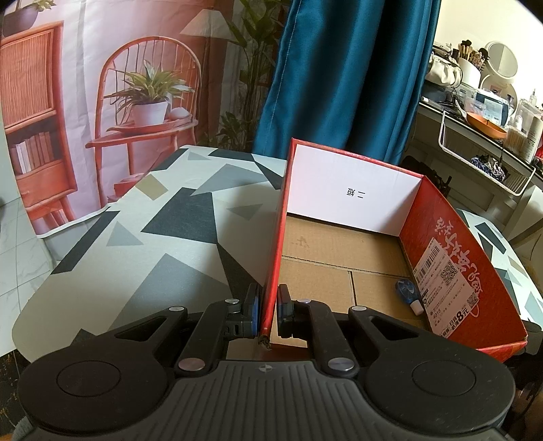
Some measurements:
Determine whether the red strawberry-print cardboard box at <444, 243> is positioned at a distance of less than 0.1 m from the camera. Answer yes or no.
No
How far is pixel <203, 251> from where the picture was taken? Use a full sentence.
Pixel <203, 251> lies at roughly 0.303 m from the camera.
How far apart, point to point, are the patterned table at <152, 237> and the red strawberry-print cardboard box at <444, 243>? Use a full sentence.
Taking depth into account, the patterned table at <152, 237> and the red strawberry-print cardboard box at <444, 243> are 0.362 m apart.
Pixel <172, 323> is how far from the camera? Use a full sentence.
The photo places pixel <172, 323> at a depth of 0.082 m.
